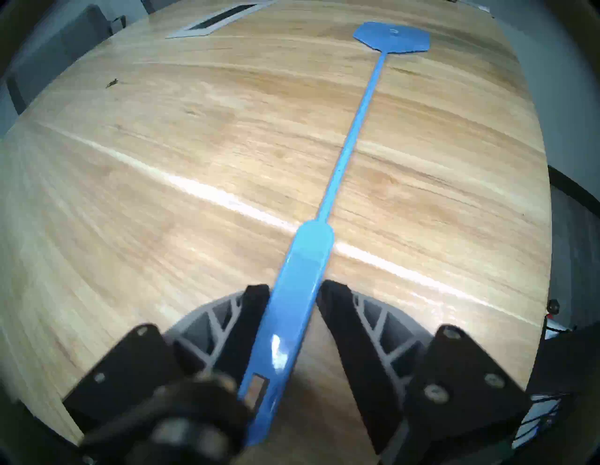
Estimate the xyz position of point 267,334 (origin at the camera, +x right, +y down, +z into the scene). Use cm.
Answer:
(-1.5, 5.0, 10.8)

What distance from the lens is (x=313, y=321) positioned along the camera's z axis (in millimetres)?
115

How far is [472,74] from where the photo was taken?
22.4 cm

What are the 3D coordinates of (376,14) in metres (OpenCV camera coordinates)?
(0.143, -0.397, 0.344)

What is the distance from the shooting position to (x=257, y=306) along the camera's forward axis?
0.338ft

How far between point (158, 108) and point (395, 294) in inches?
10.88

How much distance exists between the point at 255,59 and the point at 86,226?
0.842 ft

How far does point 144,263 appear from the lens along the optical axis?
13.1 centimetres

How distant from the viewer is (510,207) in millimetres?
134

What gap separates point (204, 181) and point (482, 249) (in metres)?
0.187

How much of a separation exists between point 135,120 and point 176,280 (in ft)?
0.641

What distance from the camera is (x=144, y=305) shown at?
0.389 ft

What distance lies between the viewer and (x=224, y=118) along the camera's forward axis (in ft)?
0.642

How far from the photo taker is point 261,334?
10.8 centimetres

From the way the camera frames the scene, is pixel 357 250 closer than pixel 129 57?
Yes

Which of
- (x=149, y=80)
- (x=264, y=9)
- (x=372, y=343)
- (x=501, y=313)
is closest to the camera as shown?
(x=372, y=343)

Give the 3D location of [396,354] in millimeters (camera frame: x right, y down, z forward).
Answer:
(30, 37, 65)

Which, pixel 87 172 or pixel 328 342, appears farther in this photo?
pixel 87 172

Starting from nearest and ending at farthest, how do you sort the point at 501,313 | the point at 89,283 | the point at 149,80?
the point at 501,313 → the point at 89,283 → the point at 149,80

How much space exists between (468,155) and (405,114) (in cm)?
6.2

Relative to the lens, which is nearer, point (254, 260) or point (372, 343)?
point (372, 343)

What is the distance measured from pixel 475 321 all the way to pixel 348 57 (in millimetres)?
287

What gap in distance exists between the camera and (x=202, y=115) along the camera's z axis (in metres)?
0.201
